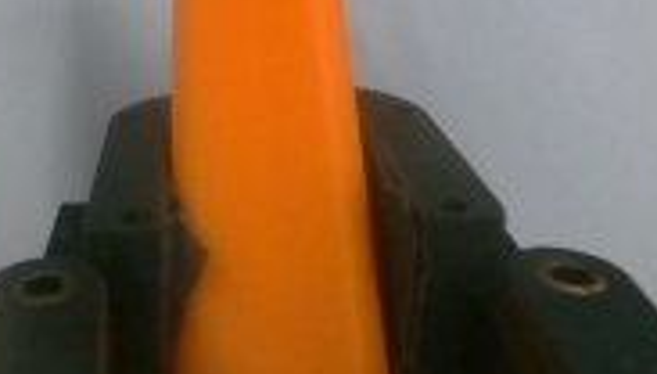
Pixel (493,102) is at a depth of 18.8 centimetres.
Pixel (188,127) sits 8.6 centimetres from the camera.
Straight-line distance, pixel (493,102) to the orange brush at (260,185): 11.6 centimetres.
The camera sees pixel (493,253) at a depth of 7.9 centimetres.
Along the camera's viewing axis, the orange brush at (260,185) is 8.3 centimetres out.
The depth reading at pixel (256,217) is 8.2 centimetres.
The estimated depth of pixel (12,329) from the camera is 6.2 centimetres.
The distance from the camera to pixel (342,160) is 8.6 centimetres.
